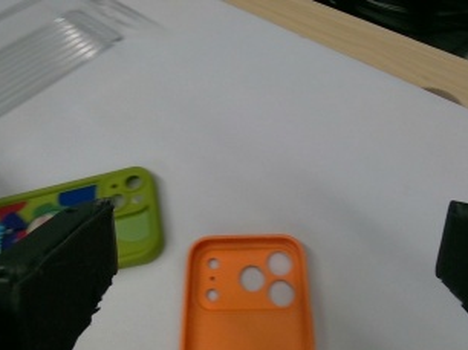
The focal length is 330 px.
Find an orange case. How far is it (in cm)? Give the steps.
Location: (248, 304)
Opposite edges: (185, 301), (308, 301)
Span in the image = 308 − 185 = 123 px
Actual span ≈ 7.5 cm
Depth = focal length × actual span ÷ span in the image = 330 × 7.5 ÷ 123 = 20.1 cm
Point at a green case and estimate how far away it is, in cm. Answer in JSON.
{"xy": [141, 222], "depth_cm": 22.8}
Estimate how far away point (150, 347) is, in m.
0.195
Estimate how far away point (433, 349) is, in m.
0.185
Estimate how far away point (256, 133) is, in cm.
27.8
